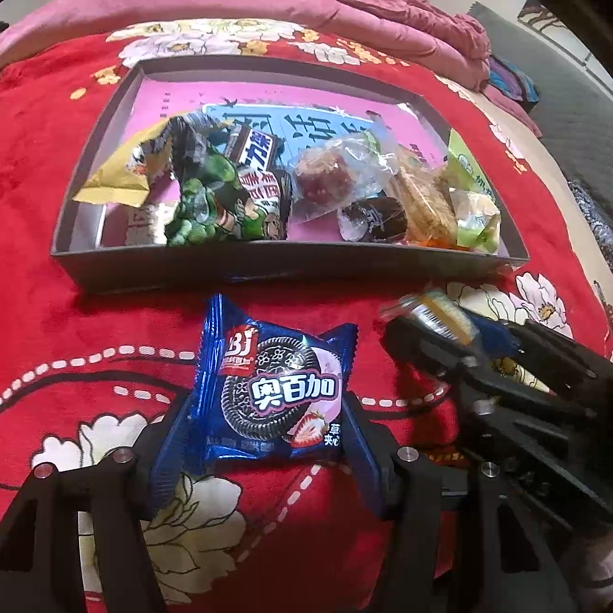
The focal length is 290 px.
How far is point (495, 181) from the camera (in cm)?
23.1
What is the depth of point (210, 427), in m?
0.098
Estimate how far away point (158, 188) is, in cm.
14.4
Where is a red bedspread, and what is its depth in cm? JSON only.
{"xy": [19, 333], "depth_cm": 10.3}
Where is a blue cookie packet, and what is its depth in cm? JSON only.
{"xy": [268, 390], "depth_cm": 10.3}
